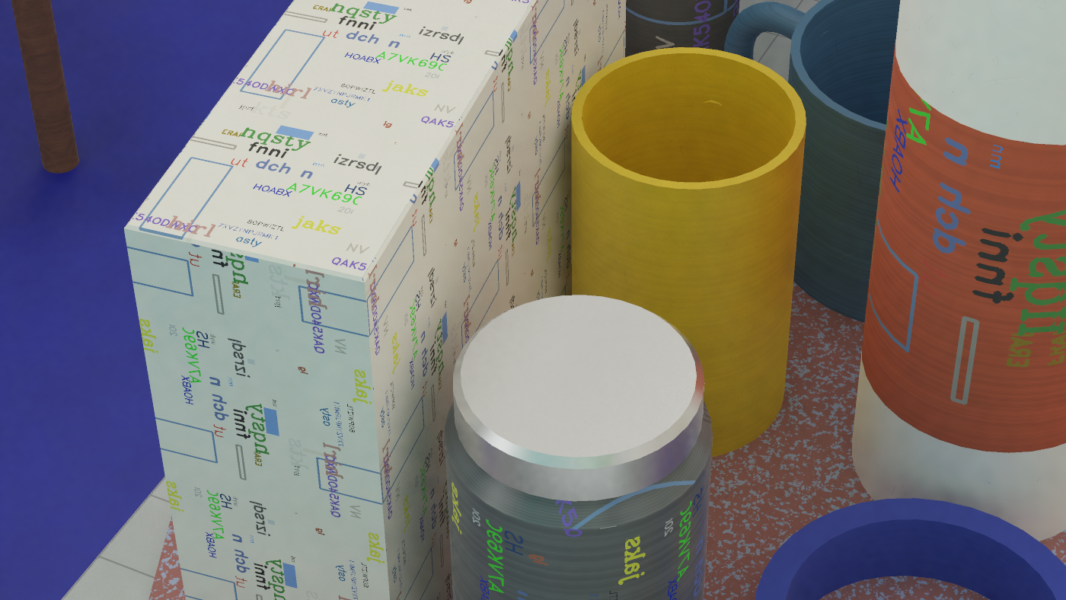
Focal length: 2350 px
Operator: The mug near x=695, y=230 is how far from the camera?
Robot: 0.660 meters.
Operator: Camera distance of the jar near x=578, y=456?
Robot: 0.557 meters.
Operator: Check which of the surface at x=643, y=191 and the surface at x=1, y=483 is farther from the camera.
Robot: The surface at x=1, y=483.
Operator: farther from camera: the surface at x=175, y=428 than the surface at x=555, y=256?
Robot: Nope.
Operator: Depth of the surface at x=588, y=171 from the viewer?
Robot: 0.667 meters.
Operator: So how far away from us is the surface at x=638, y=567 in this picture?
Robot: 0.581 meters.
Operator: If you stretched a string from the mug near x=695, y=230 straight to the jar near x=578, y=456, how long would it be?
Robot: 0.122 meters.
